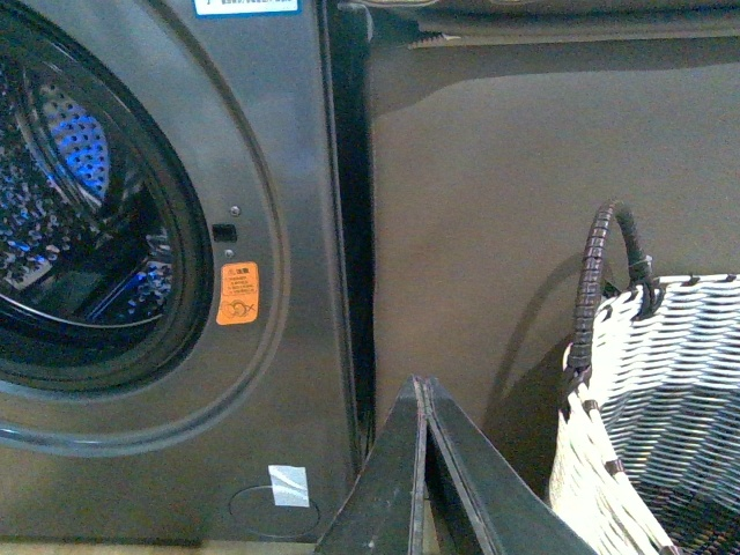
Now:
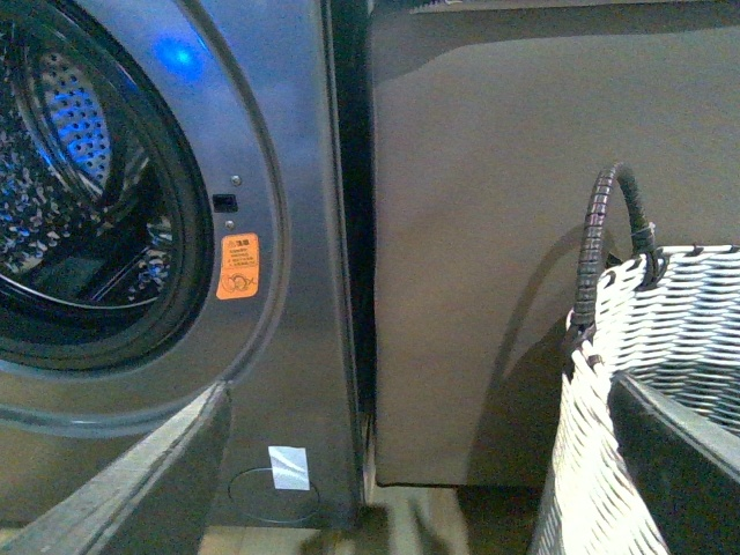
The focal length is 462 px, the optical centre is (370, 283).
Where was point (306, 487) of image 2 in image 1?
[306, 504]
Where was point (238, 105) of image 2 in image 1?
[238, 138]
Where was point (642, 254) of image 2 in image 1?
[638, 286]
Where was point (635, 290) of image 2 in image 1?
[632, 320]
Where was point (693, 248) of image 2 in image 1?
[689, 277]
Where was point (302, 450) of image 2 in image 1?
[302, 469]
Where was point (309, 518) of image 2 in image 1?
[308, 534]
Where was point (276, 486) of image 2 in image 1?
[277, 503]
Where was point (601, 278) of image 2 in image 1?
[598, 312]
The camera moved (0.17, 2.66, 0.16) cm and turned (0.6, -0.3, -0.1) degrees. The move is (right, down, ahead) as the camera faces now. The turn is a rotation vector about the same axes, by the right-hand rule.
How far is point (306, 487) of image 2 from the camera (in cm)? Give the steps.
Match in image 1: (306, 504)
Lens distortion: small
Corrected for the turn = (306, 504) rotated by (-0.6, 0.3, 0.1) degrees = (308, 510)
Parallax in y = 510 - 487 = 23 px
Pixels from centre = 510 - 283 = 227 px
Depth = (focal length * move down - pixels from centre * move ahead) / parallax = (462 * 2.66 - 227 * 0.16) / 23 = (1228.92 - 36.32) / 23 = 1192.6 / 23 = 51.9 cm
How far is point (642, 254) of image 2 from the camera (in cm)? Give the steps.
Match in image 1: (638, 286)
Lens distortion: small
Corrected for the turn = (638, 286) rotated by (-0.6, 0.3, 0.1) degrees = (641, 291)
Parallax in y = 291 - 254 = 37 px
Pixels from centre = 291 - 283 = 8 px
Depth = (focal length * move down - pixels from centre * move ahead) / parallax = (462 * 2.66 - 8 * 0.16) / 37 = (1228.92 - 1.28) / 37 = 1227.64 / 37 = 33.2 cm
